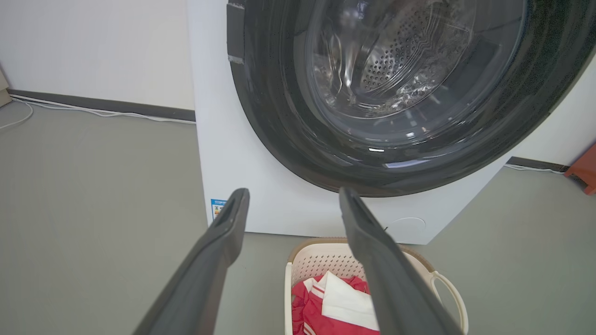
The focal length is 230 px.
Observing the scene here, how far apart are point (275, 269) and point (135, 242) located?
1.140ft

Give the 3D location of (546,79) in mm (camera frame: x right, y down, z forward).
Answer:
(397, -154, 344)

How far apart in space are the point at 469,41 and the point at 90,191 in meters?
0.939

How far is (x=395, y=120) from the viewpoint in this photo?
0.454 m

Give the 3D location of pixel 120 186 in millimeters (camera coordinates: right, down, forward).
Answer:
(-515, 31, 663)

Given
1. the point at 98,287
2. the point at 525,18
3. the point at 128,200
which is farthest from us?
the point at 128,200

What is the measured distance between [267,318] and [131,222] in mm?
427

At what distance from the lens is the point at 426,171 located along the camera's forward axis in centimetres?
46.7

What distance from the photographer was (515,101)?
37.8 centimetres

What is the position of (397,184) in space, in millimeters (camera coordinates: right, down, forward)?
(209, 17, 477)

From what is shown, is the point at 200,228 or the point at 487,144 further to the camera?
the point at 200,228

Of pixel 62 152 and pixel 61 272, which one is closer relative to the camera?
pixel 61 272

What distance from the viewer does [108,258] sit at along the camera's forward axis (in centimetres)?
51.2

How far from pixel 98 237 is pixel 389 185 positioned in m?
0.687

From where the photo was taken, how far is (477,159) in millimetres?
440

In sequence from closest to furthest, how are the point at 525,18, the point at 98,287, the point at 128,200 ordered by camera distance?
the point at 525,18 < the point at 98,287 < the point at 128,200

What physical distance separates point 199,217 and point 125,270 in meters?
0.203

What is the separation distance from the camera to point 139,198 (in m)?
0.647

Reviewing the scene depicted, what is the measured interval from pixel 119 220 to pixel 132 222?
0.032 m

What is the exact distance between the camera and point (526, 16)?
0.318 meters

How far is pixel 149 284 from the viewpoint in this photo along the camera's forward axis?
1.601 feet

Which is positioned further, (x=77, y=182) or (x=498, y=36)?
(x=77, y=182)

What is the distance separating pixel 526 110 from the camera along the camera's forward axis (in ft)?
1.230
